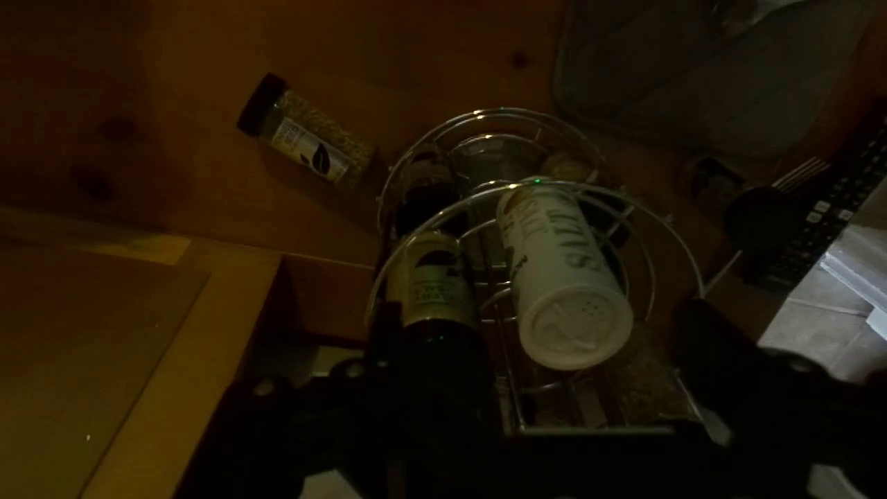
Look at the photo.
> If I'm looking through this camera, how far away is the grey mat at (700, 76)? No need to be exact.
37 cm
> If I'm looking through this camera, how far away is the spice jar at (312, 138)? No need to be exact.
34 cm
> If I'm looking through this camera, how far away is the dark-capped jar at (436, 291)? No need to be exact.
21 cm
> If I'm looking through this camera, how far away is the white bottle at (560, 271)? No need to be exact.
18 cm
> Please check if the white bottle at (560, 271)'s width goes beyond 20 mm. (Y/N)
Y
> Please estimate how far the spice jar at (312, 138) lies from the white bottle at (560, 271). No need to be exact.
22 cm
